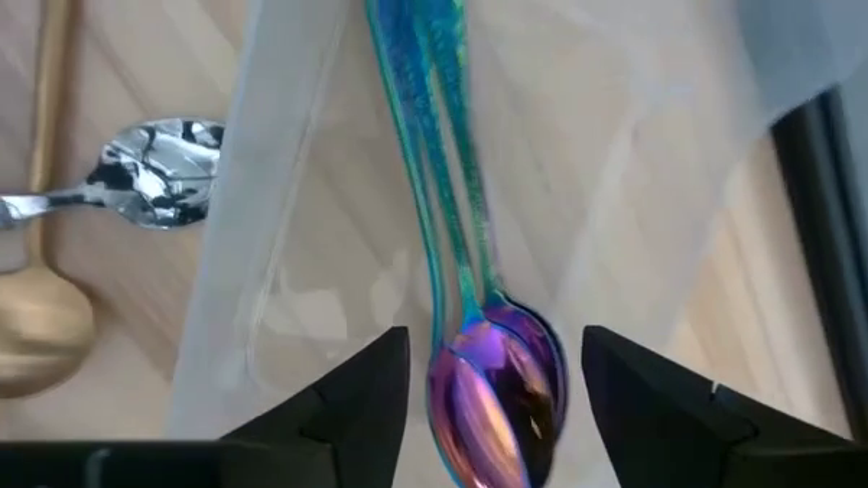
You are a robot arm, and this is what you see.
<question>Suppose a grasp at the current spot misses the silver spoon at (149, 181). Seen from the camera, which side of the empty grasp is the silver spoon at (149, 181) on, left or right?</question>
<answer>Left.</answer>
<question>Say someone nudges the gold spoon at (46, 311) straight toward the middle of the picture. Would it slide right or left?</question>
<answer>Right.</answer>
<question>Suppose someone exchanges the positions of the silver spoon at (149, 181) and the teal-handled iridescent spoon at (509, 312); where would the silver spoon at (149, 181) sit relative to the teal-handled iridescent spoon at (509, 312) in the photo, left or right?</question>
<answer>Right.</answer>
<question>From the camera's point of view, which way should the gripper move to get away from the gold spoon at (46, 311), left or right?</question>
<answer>Right.</answer>
